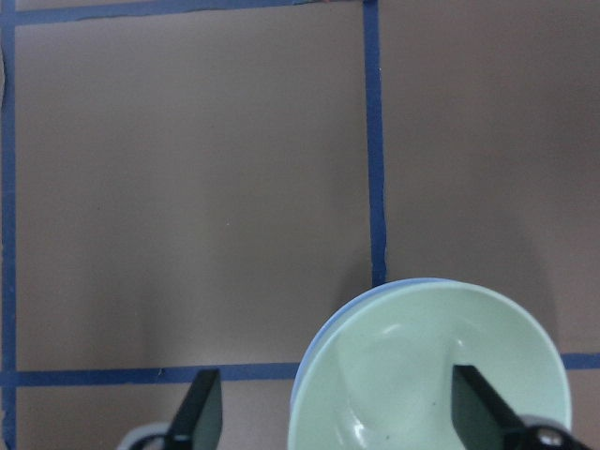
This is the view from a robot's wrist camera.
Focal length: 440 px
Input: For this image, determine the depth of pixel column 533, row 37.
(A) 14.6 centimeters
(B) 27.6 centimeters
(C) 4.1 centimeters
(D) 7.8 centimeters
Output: (B) 27.6 centimeters
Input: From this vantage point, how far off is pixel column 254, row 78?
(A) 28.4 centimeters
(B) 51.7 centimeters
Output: (A) 28.4 centimeters
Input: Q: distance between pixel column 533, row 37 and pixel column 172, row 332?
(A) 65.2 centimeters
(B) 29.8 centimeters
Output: (B) 29.8 centimeters
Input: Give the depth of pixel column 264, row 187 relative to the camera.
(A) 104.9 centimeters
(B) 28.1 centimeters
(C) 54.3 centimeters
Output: (B) 28.1 centimeters
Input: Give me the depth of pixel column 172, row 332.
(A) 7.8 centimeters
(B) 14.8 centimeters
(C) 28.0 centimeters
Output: (C) 28.0 centimeters
